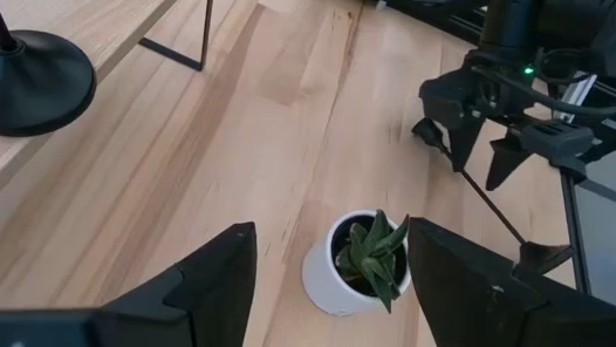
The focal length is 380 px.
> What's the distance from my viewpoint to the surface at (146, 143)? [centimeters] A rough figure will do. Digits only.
37
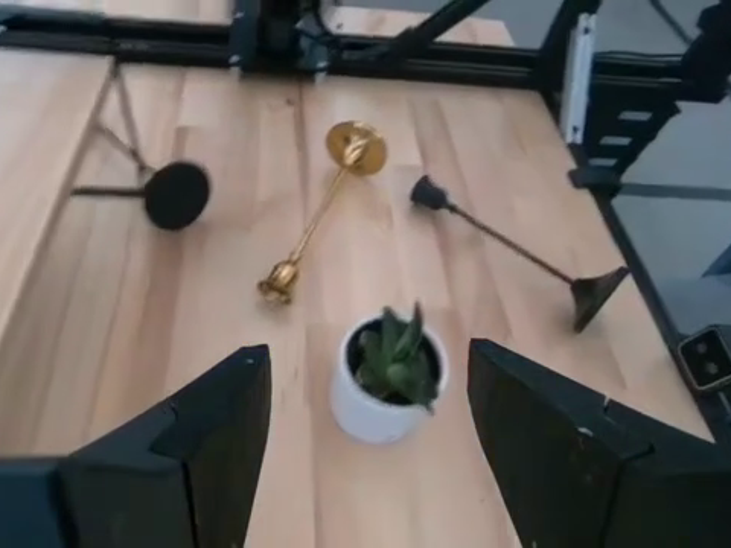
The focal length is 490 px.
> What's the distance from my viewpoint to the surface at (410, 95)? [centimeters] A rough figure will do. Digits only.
65
